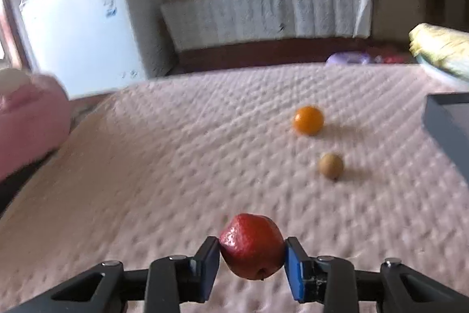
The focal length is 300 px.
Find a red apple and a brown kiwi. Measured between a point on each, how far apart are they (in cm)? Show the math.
Red apple: at (252, 246), depth ≈ 14.3 cm
Brown kiwi: at (331, 166), depth ≈ 26.6 cm
Gap in the image plane ≈ 8.2 cm
Depth gap = 26.6 - 14.3 = 12.3 cm
Distance = √(gap in the image plane² + depth gap²) = √(8.2² + 12.3²) = 14.8 cm
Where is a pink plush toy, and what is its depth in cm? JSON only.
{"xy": [9, 122], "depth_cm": 30.0}
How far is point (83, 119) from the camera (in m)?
0.437
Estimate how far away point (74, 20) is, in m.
1.411
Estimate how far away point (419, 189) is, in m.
0.247
